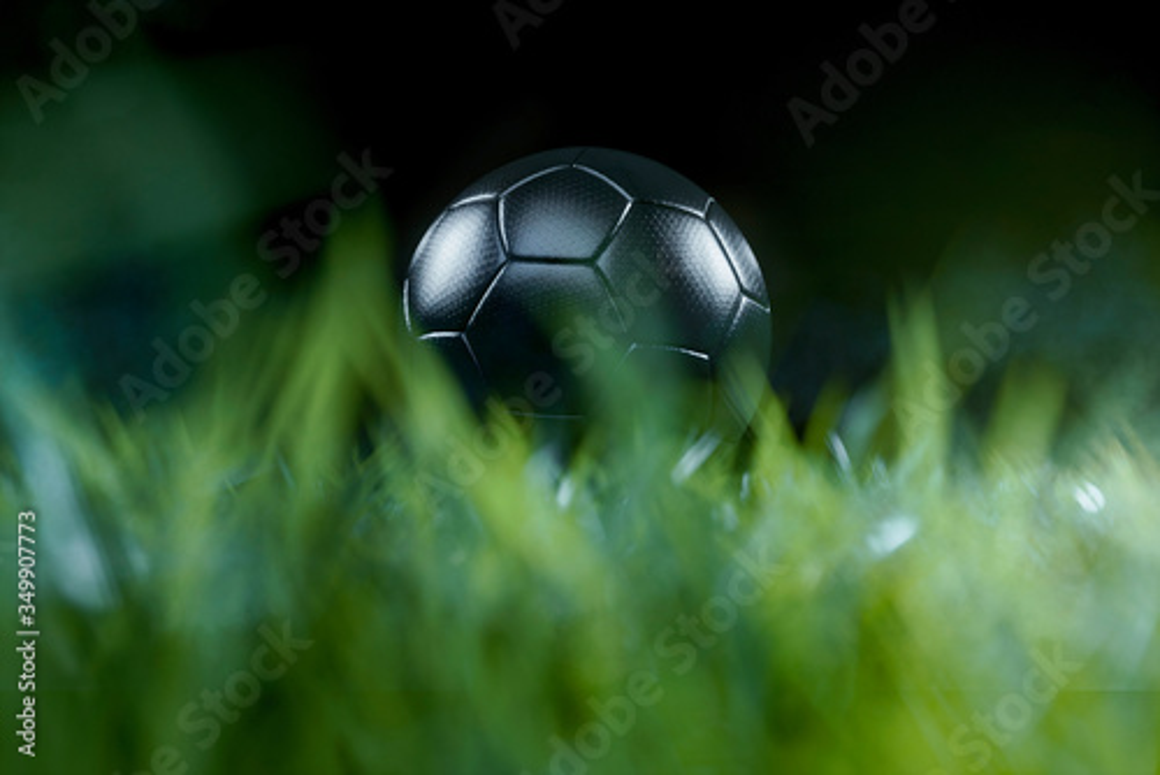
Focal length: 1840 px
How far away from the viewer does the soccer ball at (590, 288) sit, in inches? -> about 42.9 in
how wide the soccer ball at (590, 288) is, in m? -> about 0.216 m
